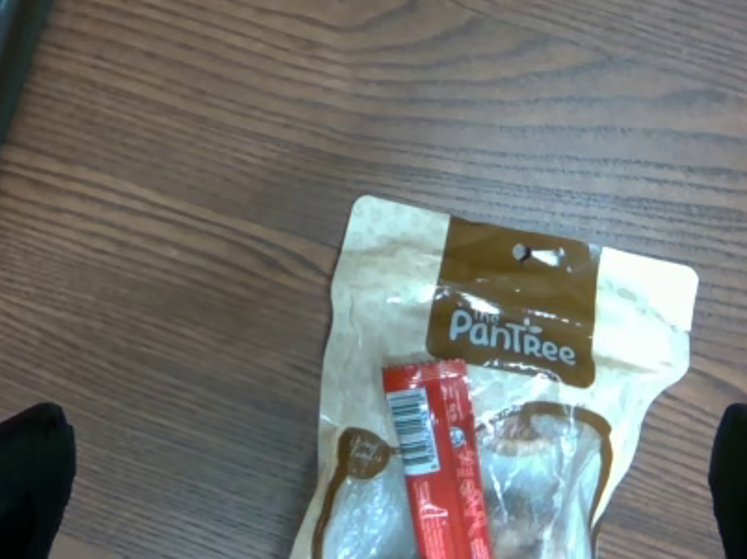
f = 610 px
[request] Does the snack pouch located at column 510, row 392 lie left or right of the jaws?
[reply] right
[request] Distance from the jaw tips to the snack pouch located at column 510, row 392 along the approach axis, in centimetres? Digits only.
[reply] 11.9
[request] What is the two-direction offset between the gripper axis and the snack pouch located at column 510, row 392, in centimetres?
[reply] right by 5.2; down by 9.5
